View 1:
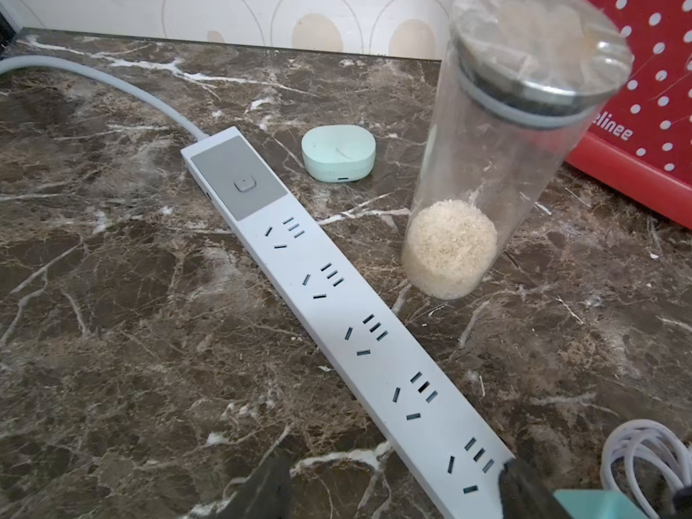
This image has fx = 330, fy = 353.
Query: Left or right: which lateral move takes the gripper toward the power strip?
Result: right
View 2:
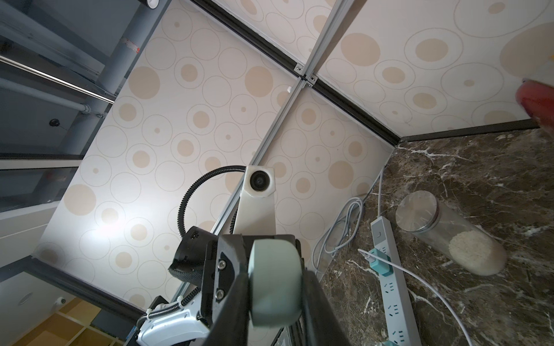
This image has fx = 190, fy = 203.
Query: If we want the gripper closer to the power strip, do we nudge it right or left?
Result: right
